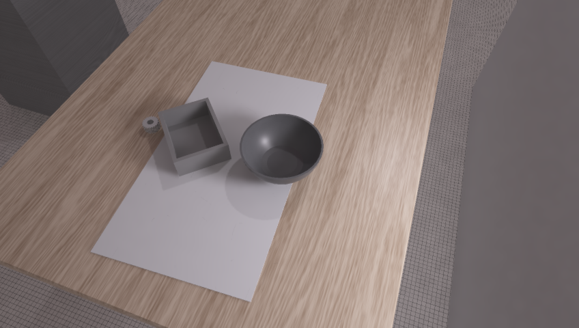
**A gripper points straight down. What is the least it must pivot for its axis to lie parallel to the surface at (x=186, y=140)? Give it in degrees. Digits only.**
90

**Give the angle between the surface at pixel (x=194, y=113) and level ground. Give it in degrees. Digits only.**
90

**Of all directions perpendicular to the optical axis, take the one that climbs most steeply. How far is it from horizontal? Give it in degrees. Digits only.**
36

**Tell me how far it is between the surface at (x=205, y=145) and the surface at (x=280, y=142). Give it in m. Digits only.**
0.118

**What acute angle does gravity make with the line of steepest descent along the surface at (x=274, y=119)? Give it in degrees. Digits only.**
13

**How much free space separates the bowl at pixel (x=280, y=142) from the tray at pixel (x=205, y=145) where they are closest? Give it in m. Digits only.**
0.021

